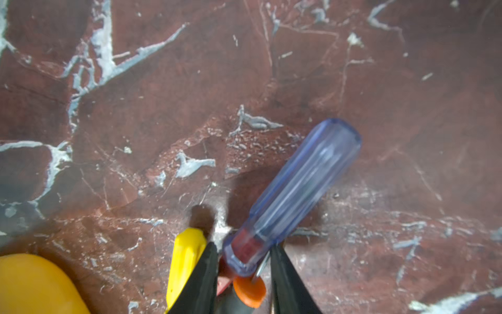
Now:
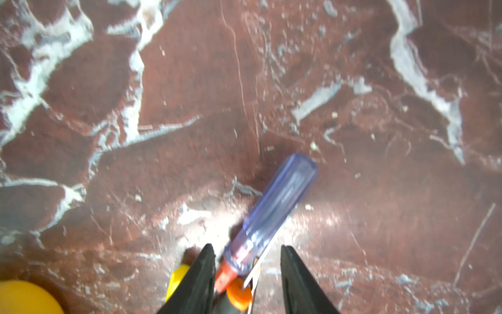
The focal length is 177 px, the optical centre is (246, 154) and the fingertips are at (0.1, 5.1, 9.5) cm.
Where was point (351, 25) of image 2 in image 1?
out of view
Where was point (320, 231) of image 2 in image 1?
[368, 170]
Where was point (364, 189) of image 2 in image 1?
[439, 97]
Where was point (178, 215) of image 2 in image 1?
[175, 166]
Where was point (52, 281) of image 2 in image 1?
[58, 253]
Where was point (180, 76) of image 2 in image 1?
out of view
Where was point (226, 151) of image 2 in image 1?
[226, 70]
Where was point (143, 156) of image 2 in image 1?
[124, 95]
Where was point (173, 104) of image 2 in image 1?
[150, 13]
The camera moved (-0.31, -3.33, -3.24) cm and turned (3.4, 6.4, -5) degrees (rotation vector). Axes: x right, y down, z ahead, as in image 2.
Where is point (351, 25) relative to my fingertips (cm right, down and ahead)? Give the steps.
In image 1: out of view, so can't triangulate
Estimated depth: about 10.5 cm
Right of the camera: about 6.3 cm
Down from the camera: about -7.2 cm
Offset = (right, down, depth) - fingertips = (6.3, -7.2, 10.5) - (0.1, 5.1, 9.5) = (6.2, -12.3, 1.0) cm
Between the fingers? no
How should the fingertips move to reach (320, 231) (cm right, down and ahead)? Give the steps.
In image 1: (368, 170)
Lens distortion: small, but non-square pixels can throw off triangulation
Estimated depth: about 12.6 cm
Right of the camera: about 5.3 cm
Down from the camera: about 5.1 cm
Offset = (right, down, depth) - fingertips = (5.3, 5.1, 12.6) - (0.1, 5.1, 9.5) = (5.2, 0.0, 3.1) cm
Between the fingers? no
